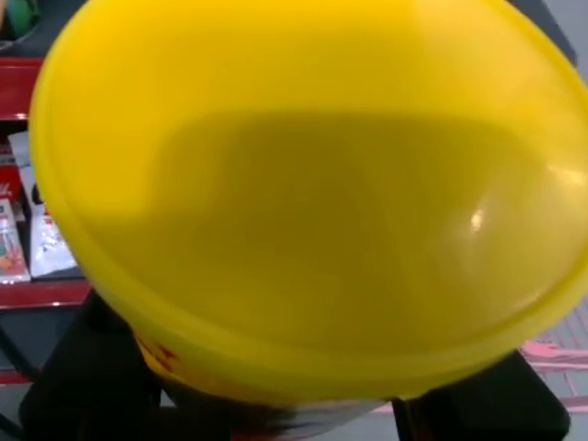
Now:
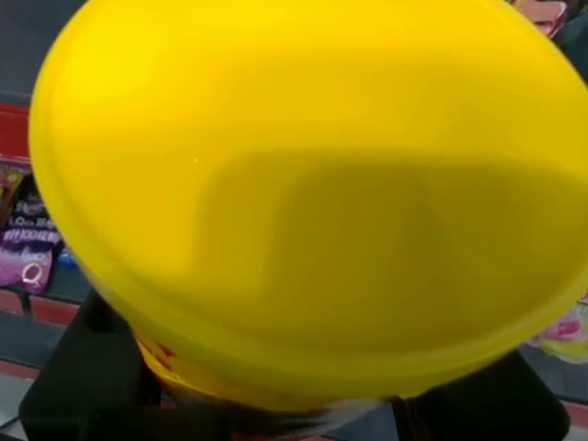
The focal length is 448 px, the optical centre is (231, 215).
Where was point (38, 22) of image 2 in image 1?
out of view
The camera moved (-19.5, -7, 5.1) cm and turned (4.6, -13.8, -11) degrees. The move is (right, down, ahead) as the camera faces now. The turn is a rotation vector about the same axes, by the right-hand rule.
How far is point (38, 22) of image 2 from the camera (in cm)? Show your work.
In image 1: out of view, so can't triangulate
Estimated depth ~ 34.9 cm
